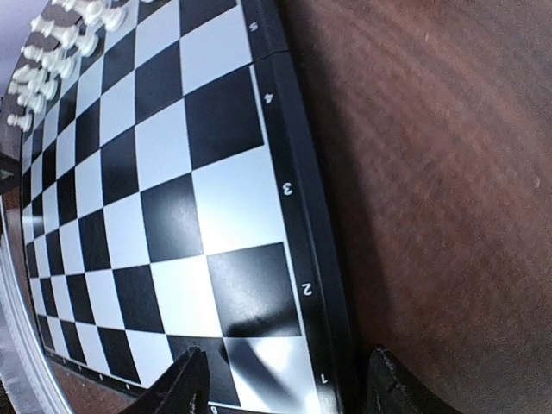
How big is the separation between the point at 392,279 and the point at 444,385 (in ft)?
0.155

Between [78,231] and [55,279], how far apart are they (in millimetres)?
61

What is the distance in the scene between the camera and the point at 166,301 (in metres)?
0.114

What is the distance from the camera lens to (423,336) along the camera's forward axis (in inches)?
3.38

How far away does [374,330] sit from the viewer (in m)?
0.093

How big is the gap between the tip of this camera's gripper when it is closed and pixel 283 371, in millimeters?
5

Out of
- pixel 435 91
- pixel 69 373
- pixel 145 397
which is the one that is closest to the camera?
pixel 145 397

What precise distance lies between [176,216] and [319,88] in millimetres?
75

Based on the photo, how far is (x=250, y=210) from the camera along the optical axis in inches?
3.87

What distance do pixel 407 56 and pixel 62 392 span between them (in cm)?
40.1

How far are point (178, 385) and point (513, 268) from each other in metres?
0.110

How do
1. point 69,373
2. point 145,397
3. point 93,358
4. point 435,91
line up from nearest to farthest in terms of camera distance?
point 145,397 < point 435,91 < point 93,358 < point 69,373

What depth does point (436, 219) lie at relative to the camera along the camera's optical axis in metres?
0.086

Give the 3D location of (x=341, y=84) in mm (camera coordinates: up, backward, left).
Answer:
(44, -100, -23)

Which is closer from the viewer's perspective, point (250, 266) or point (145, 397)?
point (145, 397)

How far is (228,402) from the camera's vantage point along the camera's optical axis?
0.103m

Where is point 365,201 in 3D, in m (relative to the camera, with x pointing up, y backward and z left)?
(0.001, -0.096, -0.029)

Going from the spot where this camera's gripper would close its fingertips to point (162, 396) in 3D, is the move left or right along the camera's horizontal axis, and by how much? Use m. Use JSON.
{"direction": "left", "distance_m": 0.032}

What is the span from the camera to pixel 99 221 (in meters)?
0.137

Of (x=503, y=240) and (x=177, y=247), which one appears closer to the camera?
(x=503, y=240)

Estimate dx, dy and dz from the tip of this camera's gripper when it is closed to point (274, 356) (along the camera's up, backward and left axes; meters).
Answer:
(0.001, -0.002, 0.004)

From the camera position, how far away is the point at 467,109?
0.082 metres

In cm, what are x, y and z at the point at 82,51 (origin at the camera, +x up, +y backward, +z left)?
(10.8, -15.3, 13.9)

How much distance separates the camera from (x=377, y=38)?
0.308 feet

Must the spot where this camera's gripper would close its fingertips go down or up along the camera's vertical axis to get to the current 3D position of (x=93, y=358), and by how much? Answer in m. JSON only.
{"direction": "down", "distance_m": 0.046}

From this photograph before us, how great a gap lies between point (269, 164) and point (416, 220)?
5.2 centimetres

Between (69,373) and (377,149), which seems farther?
(69,373)
